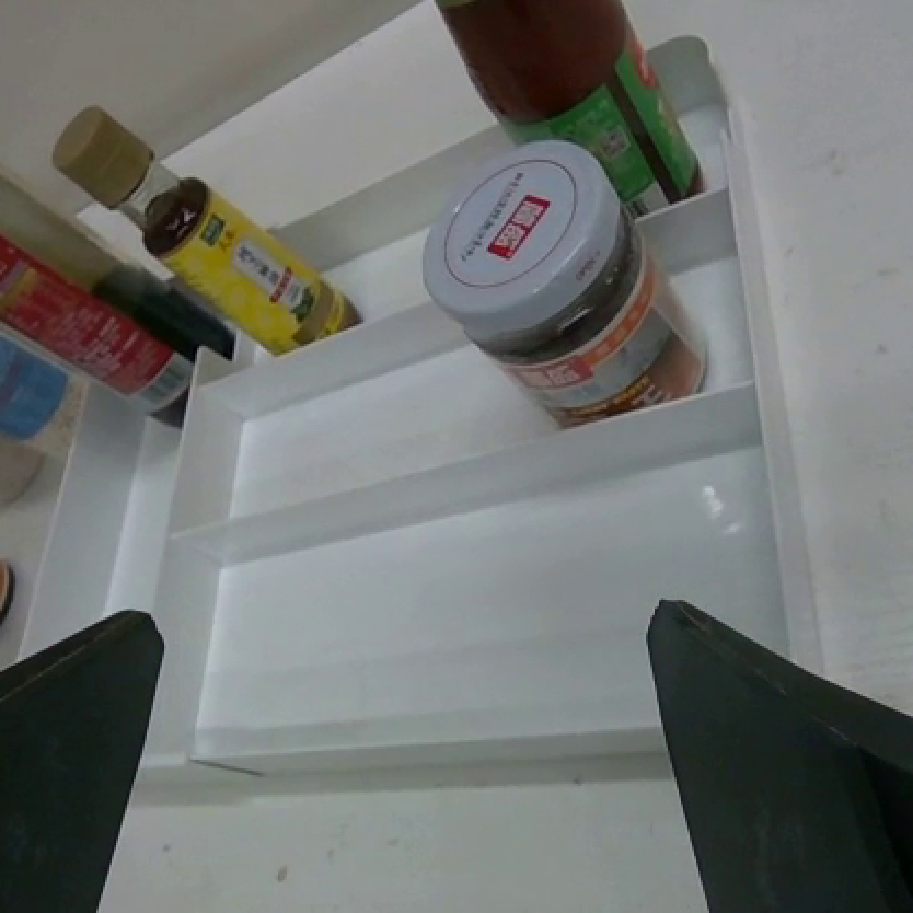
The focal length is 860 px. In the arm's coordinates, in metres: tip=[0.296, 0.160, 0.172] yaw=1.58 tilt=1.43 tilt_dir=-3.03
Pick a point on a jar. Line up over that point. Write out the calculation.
Jar: pixel (537, 259)
Going straight down, the gripper lands at: (706, 783)
Offset right in the picture ≈ 0.010 m (as if seen from straight overhead; perspective puts the point's pixel left of the landing spot)
Offset up in the picture ≈ 0.124 m
Picture right, in the arm's axes = (cos(yaw), sin(yaw)) = (cos(1.58), sin(1.58)) = (-0.009, 1.000)
Picture up, in the arm's axes = (-sin(yaw), cos(yaw)) = (-1.000, -0.009)
Move = offset right × picture right + offset up × picture up = 0.010 × (-0.009, 1.000) + 0.124 × (-1.000, -0.009) = (-0.124, 0.009) m
Target = tip + move = (0.296, 0.160) + (-0.124, 0.009) = (0.172, 0.169) m
Length of the move = √((-0.124)² + 0.009²) = 0.124 m
Lined up to begin with (within 0.02 m)? 0.124 ≥ 0.02, so no
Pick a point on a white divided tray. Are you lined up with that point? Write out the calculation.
White divided tray: pixel (414, 572)
Going straight down, the gripper lands at: (706, 783)
Offset right in the picture ≈ -0.101 m
Offset up in the picture ≈ 0.096 m
Picture right, in the arm's axes = (cos(yaw), sin(yaw)) = (cos(1.58), sin(1.58)) = (-0.009, 1.000)
Picture up, in the arm's axes = (-sin(yaw), cos(yaw)) = (-1.000, -0.009)
Move = offset right × picture right + offset up × picture up = -0.101 × (-0.009, 1.000) + 0.096 × (-1.000, -0.009) = (-0.095, -0.102) m
Target = tip + move = (0.296, 0.160) + (-0.095, -0.102) = (0.201, 0.058) m
Length of the move = √((-0.095)² + (-0.102)²) = 0.139 m
Lined up (within 0.02 m)? 0.139 ≥ 0.02, so no
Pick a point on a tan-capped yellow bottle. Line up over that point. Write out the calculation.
Tan-capped yellow bottle: pixel (204, 241)
Going straight down, the gripper lands at: (706, 783)
Offset right in the picture ≈ -0.131 m
Offset up in the picture ≈ 0.212 m
Picture right, in the arm's axes = (cos(yaw), sin(yaw)) = (cos(1.58), sin(1.58)) = (-0.009, 1.000)
Picture up, in the arm's axes = (-sin(yaw), cos(yaw)) = (-1.000, -0.009)
Move = offset right × picture right + offset up × picture up = -0.131 × (-0.009, 1.000) + 0.212 × (-1.000, -0.009) = (-0.211, -0.133) m
Target = tip + move = (0.296, 0.160) + (-0.211, -0.133) = (0.085, 0.027) m
Length of the move = √((-0.211)² + (-0.133)²) = 0.249 m
Lined up to begin with (within 0.02 m)? 0.249 ≥ 0.02, so no
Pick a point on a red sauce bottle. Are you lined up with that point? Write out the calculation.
Red sauce bottle: pixel (550, 51)
Going straight down, the gripper lands at: (706, 783)
Offset right in the picture ≈ 0.026 m (as if seen from straight overhead; perspective puts the point's pixel left of the landing spot)
Offset up in the picture ≈ 0.195 m
Picture right, in the arm's axes = (cos(yaw), sin(yaw)) = (cos(1.58), sin(1.58)) = (-0.009, 1.000)
Picture up, in the arm's axes = (-sin(yaw), cos(yaw)) = (-1.000, -0.009)
Move = offset right × picture right + offset up × picture up = 0.026 × (-0.009, 1.000) + 0.195 × (-1.000, -0.009) = (-0.195, 0.024) m
Target = tip + move = (0.296, 0.160) + (-0.195, 0.024) = (0.101, 0.184) m
Length of the move = √((-0.195)² + 0.024²) = 0.196 m
Lined up (within 0.02 m)? 0.196 ≥ 0.02, so no
